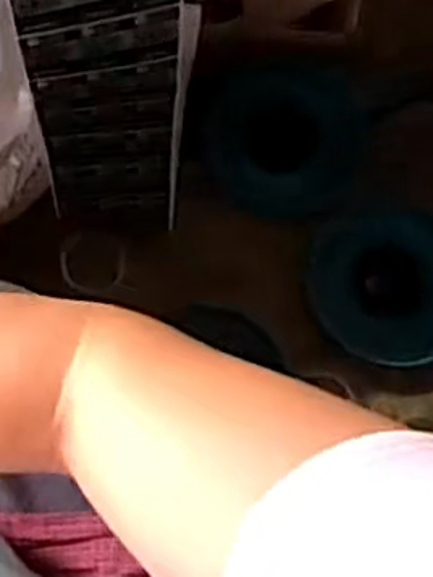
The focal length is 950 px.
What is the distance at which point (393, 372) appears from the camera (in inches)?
38.29

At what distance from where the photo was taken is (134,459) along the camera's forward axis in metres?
0.317

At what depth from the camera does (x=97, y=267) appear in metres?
0.948

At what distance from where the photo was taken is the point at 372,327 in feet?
3.190

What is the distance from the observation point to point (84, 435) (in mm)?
333

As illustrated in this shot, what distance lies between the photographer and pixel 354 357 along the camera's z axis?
0.968 meters

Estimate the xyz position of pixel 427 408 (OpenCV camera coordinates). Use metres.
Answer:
(0.202, 0.113, 0.978)

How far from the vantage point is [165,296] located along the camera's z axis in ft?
3.171

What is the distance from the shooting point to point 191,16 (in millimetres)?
933

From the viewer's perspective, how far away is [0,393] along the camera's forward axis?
34.1 centimetres
